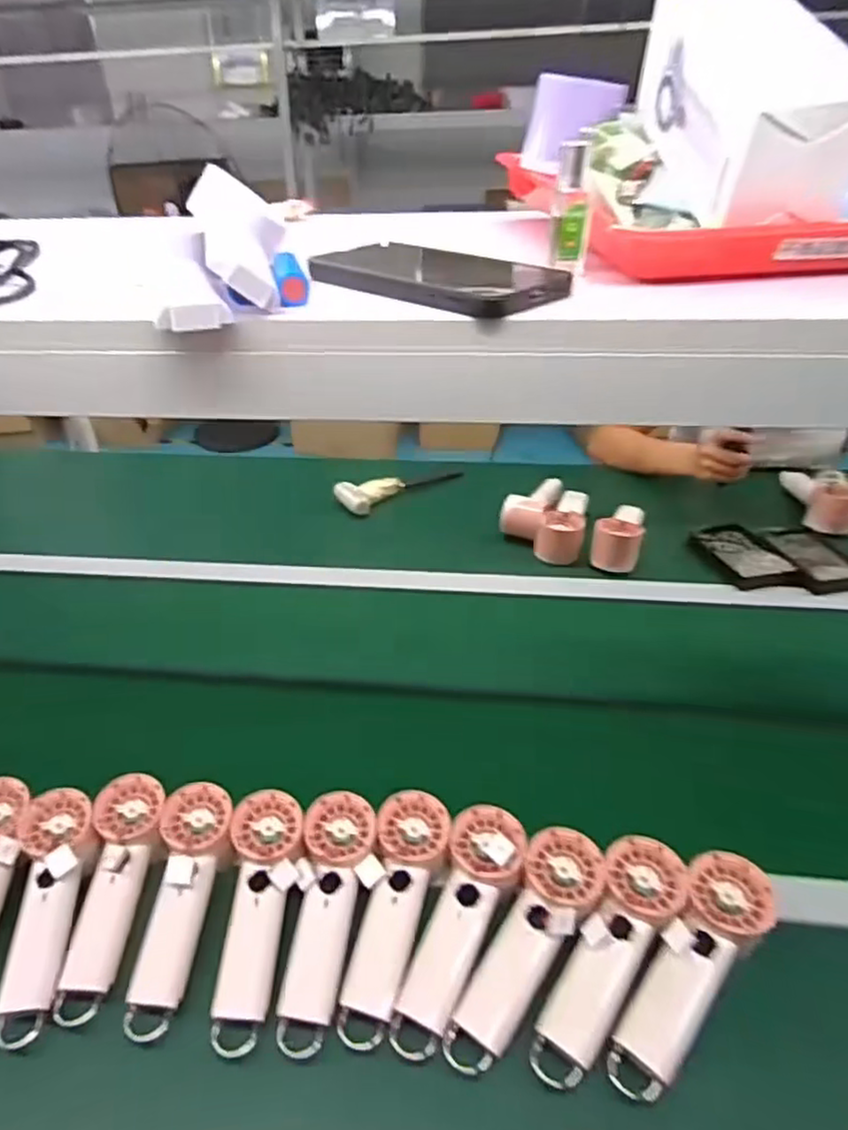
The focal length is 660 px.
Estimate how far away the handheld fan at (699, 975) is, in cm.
49.6
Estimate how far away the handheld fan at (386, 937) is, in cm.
53.8
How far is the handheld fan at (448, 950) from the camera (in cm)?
52.7
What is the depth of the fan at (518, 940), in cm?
51.2
